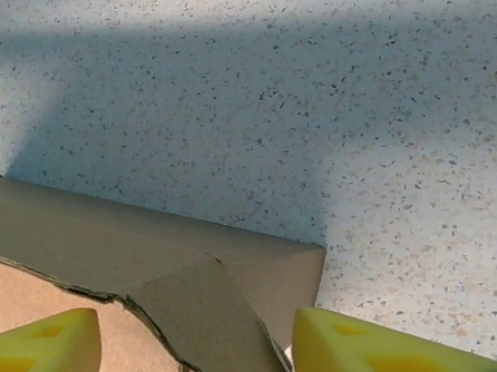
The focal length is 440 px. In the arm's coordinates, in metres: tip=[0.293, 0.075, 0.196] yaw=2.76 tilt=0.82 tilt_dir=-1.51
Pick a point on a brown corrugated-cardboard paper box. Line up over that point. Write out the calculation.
Brown corrugated-cardboard paper box: pixel (195, 297)
Going straight down, the gripper lands at: (195, 330)
Offset right in the image ≈ -0.003 m
Offset up in the image ≈ 0.006 m
Image right, in the arm's axes = (cos(yaw), sin(yaw)) = (cos(2.76), sin(2.76)) = (-0.928, 0.372)
Image up, in the arm's axes = (-sin(yaw), cos(yaw)) = (-0.372, -0.928)
Move = offset right * image right + offset up * image up = -0.003 * (-0.928, 0.372) + 0.006 * (-0.372, -0.928) = (0.001, -0.007) m
New position = tip + move = (0.293, 0.075) + (0.001, -0.007) = (0.294, 0.068) m
Distance to move = sqrt(0.001^2 + (-0.007)^2) = 0.007 m
Lined up before the move (within 0.02 m)? 0.007 < 0.02, so yes
